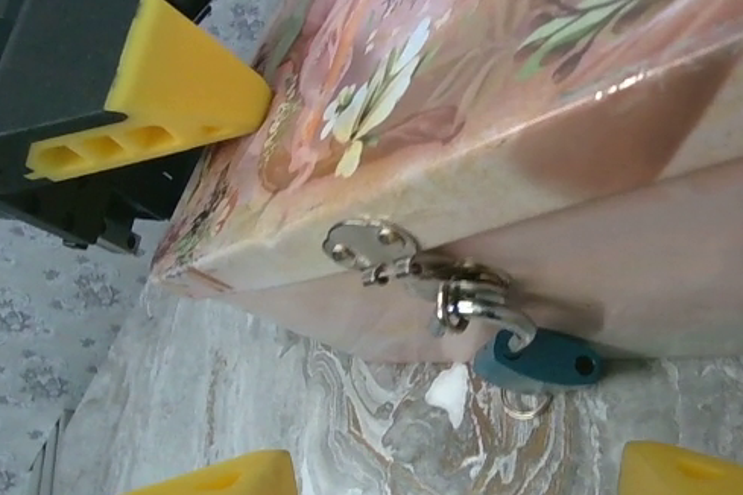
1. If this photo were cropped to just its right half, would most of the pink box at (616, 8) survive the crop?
Yes.
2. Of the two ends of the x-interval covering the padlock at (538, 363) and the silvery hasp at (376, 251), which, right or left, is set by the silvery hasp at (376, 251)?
Left.
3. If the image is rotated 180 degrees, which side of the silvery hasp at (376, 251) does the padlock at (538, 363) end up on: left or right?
Left.
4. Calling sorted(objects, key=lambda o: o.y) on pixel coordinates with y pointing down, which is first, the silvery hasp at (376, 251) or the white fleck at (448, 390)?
The silvery hasp.
